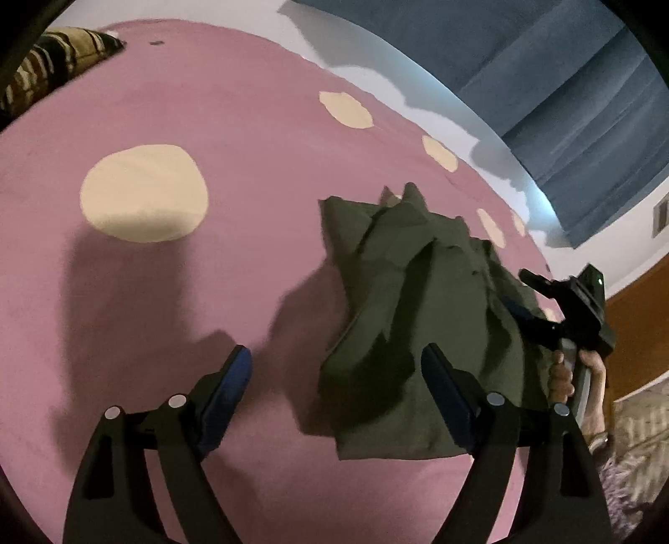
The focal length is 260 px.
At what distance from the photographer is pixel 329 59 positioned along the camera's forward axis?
1.674 feet

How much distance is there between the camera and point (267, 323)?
0.15 m

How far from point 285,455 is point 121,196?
189mm

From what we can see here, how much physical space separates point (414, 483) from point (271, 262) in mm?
192

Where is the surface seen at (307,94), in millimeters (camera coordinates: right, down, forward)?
(-40, -269, 301)

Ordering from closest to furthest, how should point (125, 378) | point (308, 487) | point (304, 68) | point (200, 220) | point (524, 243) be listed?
point (125, 378), point (308, 487), point (200, 220), point (304, 68), point (524, 243)

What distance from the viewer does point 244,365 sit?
0.319 ft

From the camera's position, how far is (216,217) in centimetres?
15.8

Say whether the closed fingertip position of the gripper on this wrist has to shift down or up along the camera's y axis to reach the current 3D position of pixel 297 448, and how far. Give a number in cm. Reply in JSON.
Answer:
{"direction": "down", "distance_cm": 5.7}

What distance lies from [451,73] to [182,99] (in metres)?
0.61

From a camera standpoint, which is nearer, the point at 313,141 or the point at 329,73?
the point at 313,141

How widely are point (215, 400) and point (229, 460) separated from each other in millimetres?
58

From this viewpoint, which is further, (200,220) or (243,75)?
(243,75)

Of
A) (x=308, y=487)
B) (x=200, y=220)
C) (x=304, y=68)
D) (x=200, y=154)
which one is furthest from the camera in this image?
(x=304, y=68)

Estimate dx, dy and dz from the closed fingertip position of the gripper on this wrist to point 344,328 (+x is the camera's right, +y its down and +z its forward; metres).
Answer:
(0.006, -0.001, 0.043)

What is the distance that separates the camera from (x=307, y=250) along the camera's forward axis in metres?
0.19

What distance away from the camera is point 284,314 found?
15.5cm

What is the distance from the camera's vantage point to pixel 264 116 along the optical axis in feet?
0.78

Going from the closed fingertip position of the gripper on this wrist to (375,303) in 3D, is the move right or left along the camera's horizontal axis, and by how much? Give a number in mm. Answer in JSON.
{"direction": "right", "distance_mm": 24}

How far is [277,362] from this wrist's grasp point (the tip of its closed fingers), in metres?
0.04

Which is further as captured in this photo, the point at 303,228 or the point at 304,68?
the point at 304,68

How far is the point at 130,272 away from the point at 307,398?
125mm

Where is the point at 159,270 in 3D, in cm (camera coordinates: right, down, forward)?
(-9.9, -0.5, 12.1)

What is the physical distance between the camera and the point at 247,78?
0.830 ft

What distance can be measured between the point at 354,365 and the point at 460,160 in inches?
24.44

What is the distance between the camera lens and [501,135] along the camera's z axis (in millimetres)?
578

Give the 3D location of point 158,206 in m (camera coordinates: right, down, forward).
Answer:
(-0.116, -0.048, 0.135)
